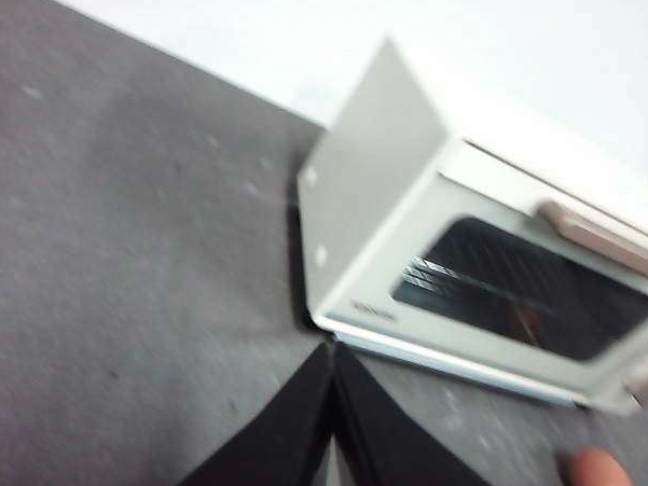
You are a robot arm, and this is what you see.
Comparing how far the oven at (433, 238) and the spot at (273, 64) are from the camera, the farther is the spot at (273, 64).
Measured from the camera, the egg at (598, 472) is forty centimetres away.
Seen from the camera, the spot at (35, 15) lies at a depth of fifty-seven centimetres.
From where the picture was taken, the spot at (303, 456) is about eight centimetres away.
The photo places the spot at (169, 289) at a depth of thirty-six centimetres.
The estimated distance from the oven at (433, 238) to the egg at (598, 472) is twenty-six centimetres.
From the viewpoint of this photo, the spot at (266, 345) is thirty-seven centimetres away.
